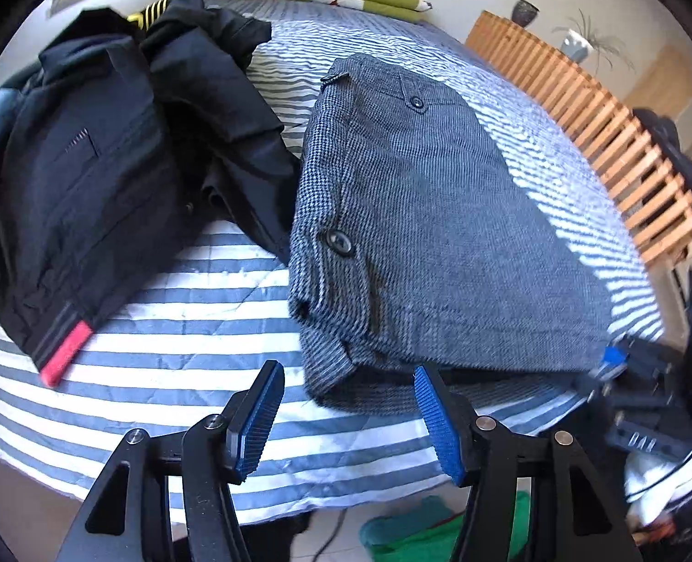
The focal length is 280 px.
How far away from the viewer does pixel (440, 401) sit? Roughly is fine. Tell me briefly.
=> From the lens, pixel (440, 401) is about 9 cm away.
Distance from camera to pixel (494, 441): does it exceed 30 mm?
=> yes
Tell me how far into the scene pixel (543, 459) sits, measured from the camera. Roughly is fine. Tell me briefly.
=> Looking through the camera, pixel (543, 459) is about 6 cm away.
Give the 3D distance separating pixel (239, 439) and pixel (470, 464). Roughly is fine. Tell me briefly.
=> The vector from pixel (239, 439) to pixel (470, 464) has a length of 6 cm.
